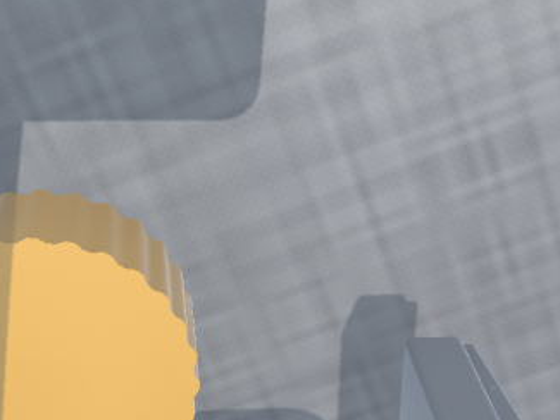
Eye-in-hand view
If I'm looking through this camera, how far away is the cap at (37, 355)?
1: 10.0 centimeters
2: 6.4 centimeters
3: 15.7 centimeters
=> 3
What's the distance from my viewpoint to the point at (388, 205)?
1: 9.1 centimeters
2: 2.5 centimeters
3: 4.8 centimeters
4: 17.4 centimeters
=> 4
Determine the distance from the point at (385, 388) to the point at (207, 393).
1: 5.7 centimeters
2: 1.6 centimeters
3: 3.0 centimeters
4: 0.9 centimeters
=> 3
